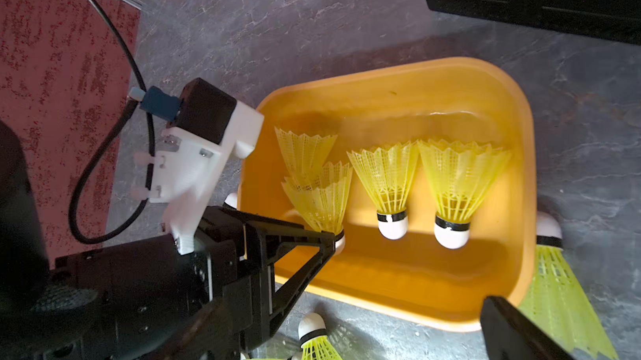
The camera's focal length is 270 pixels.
the storage box at pixel x=525, y=178 less than 3 inches from the end effector fingertips
True or false?

false

